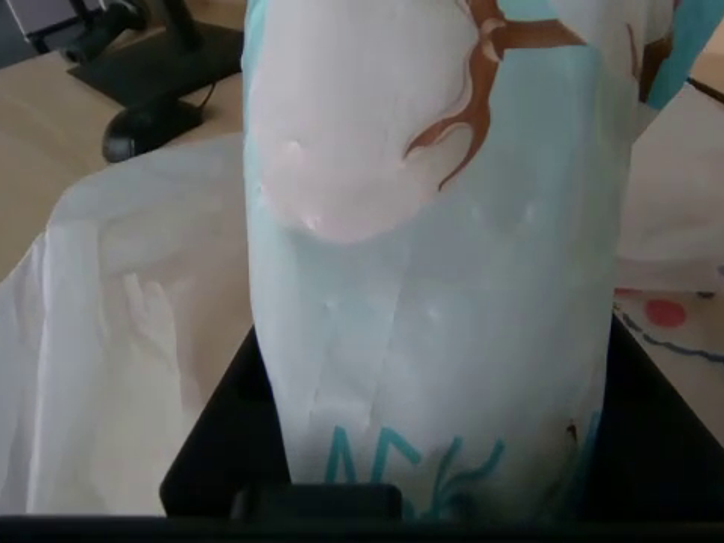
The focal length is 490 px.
the spot at pixel (65, 76) to the spot at pixel (154, 178) depth separation (cm): 39
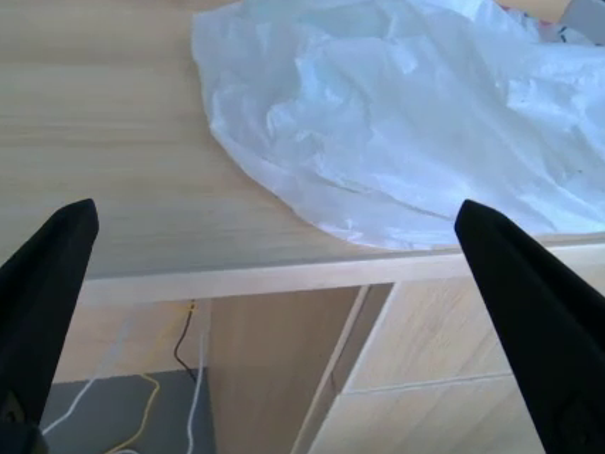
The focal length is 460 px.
the spot at pixel (320, 77) to the spot at pixel (47, 244) depth separation (cm): 14
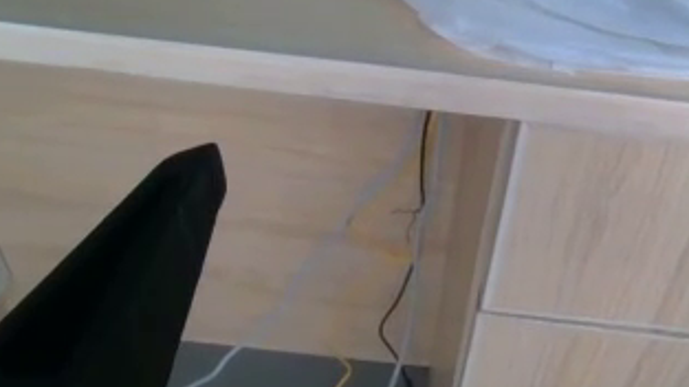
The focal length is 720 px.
the spot at pixel (547, 346) to the spot at pixel (575, 124) depth separation (cm): 11
